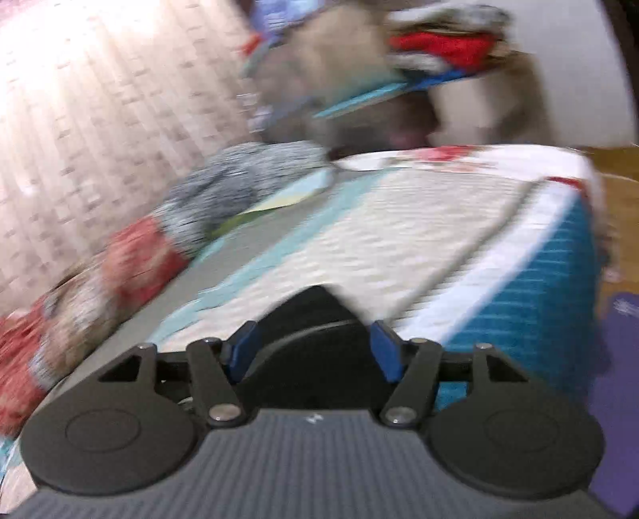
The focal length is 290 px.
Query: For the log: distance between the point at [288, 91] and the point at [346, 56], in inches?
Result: It's about 17.8 in.
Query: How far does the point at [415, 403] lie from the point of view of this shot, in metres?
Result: That's 0.058 m.
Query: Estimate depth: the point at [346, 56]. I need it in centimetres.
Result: Roughly 61.8 cm from the viewpoint.
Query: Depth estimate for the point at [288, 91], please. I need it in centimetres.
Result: Roughly 101.4 cm from the viewpoint.
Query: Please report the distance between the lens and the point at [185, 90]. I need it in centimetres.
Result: I'd say 118.9 cm.
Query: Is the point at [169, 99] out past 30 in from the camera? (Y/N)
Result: Y
